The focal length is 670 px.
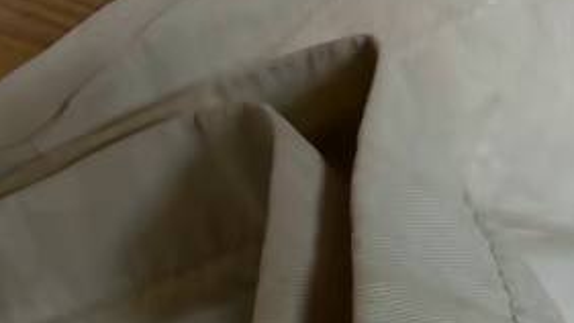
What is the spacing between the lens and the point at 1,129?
0.604ft

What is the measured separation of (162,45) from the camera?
0.616 ft

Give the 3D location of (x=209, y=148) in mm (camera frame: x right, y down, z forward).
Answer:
(-21, -3, 183)

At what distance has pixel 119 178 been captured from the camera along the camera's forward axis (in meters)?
0.182

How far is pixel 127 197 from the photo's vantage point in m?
0.182

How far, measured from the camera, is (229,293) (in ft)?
0.589

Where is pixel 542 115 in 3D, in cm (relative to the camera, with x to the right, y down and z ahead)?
(7.9, -1.4, 20.1)

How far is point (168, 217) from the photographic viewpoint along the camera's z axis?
0.182 metres

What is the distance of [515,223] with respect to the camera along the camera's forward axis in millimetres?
199

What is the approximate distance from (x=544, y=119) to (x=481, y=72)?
0.025 meters

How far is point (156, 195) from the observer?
0.597ft

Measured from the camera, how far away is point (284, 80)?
189mm

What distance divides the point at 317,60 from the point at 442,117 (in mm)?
41

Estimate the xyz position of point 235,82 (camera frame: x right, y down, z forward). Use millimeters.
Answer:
(-14, -21, 188)

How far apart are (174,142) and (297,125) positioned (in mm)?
34

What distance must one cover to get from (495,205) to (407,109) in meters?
0.041
